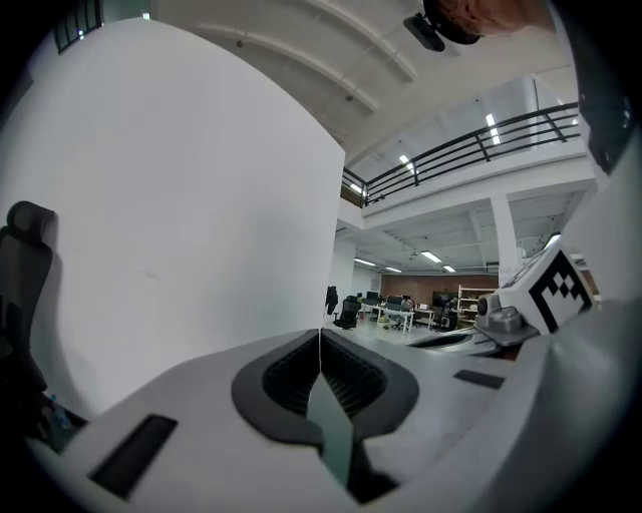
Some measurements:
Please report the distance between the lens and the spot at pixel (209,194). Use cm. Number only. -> 49
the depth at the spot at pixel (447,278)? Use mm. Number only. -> 5147
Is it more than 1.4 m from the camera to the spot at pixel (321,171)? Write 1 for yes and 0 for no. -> 0
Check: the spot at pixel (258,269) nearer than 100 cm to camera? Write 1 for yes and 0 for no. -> 1
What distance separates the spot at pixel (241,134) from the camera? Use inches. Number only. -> 22
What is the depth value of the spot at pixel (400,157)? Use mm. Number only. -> 4441
